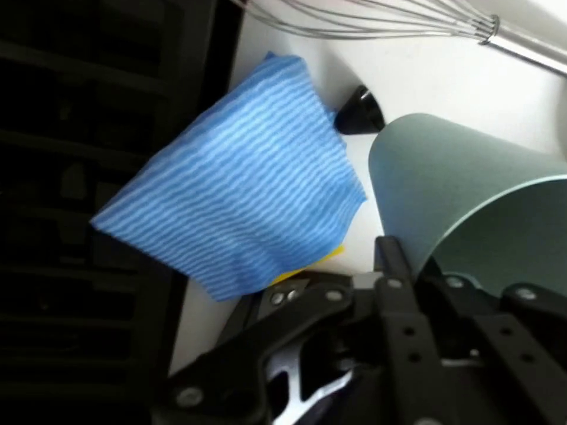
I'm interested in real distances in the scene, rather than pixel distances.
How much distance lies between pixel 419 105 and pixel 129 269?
0.816ft

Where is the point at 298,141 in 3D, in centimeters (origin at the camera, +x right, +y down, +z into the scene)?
(1.0, -4.8, 29.0)

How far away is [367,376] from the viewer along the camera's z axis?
0.092 meters

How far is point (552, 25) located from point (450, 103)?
84 mm

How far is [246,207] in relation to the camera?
11.55 inches

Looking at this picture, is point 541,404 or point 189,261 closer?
point 541,404

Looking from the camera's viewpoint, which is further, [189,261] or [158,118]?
[189,261]

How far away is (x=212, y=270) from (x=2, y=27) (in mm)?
197

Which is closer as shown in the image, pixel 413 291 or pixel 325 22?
pixel 413 291

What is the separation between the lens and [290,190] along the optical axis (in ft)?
0.998

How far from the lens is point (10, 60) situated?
0.240 meters

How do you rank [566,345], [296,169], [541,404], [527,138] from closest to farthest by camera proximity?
[541,404], [566,345], [296,169], [527,138]

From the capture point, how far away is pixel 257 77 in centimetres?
25.1

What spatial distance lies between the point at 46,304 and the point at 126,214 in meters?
0.133

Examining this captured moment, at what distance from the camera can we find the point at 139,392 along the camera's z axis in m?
0.419

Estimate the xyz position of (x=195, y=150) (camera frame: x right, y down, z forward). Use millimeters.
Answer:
(-51, -36, 258)

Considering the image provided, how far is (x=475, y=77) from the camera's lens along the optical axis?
305mm

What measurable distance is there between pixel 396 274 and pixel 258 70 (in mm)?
164

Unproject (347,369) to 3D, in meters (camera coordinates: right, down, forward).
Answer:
(0.018, 0.045, 0.123)

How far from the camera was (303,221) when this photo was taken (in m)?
0.319

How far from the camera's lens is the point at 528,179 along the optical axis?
5.07 inches

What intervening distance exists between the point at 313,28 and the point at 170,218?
0.498 feet

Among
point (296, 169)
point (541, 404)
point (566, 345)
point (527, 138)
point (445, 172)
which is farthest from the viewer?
point (527, 138)
